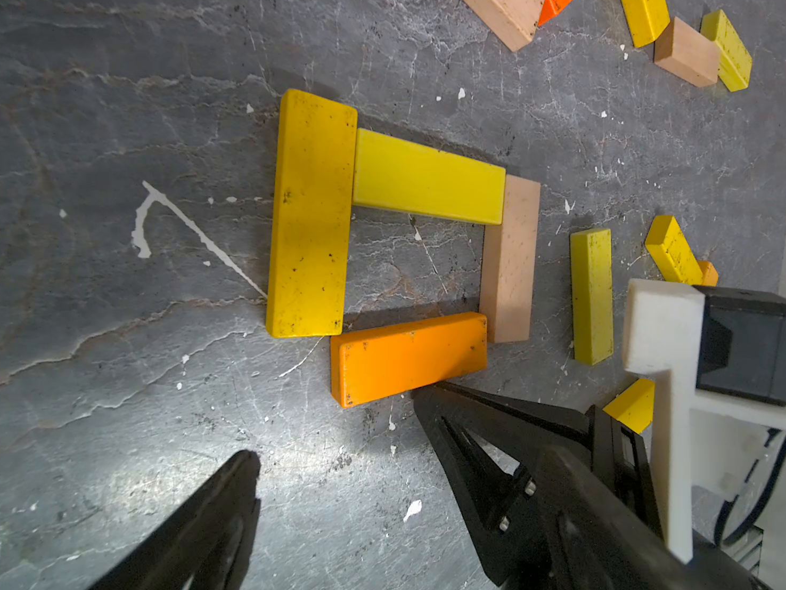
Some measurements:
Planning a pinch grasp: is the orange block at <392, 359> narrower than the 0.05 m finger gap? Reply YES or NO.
YES
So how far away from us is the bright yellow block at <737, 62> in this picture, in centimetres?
Estimated at 34.5 cm.
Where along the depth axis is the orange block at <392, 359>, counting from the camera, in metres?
It's 0.166 m away.
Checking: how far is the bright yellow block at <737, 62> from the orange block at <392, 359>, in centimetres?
Somewhere around 44.1 cm.
